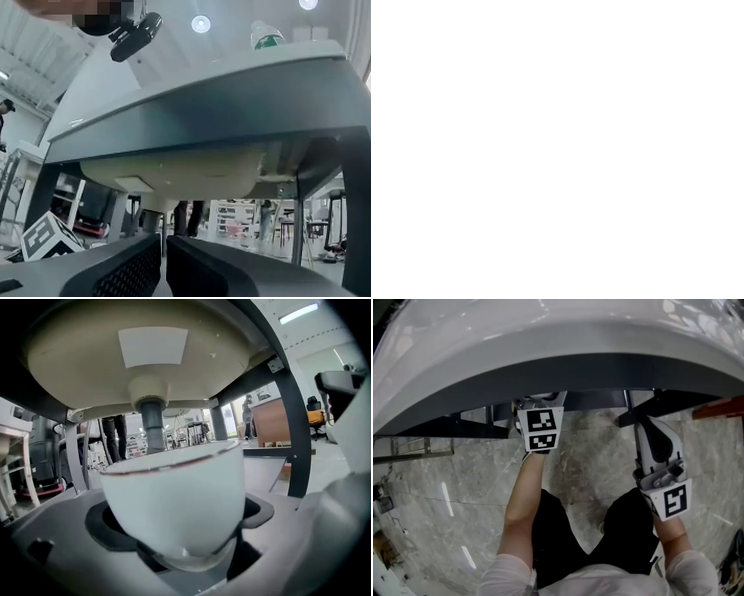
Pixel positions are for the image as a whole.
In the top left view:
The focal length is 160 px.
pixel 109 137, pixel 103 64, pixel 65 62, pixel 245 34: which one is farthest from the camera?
pixel 245 34

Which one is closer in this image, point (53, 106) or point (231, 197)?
point (231, 197)

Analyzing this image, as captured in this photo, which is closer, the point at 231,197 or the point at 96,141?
the point at 96,141

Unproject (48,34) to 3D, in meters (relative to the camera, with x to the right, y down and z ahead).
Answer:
(-2.159, -1.929, 1.710)

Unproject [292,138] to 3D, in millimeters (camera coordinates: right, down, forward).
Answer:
(80, -8, 110)

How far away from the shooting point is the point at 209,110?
0.146 metres

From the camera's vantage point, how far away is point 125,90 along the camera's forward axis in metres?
3.300

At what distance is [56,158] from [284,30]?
20.498 feet

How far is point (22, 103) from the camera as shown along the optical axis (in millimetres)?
2763

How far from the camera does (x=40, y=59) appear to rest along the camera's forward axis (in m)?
2.082

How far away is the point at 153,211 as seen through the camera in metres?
0.323

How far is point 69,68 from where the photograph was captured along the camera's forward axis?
87.80 inches

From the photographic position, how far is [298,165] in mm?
322

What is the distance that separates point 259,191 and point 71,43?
289.2 cm

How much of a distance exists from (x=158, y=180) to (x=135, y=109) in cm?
12.5

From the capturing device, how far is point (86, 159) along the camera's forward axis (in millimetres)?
240

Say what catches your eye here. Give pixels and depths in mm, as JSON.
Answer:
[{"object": "counter", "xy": [226, 103], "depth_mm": 140}]

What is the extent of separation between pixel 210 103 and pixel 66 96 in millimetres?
1980
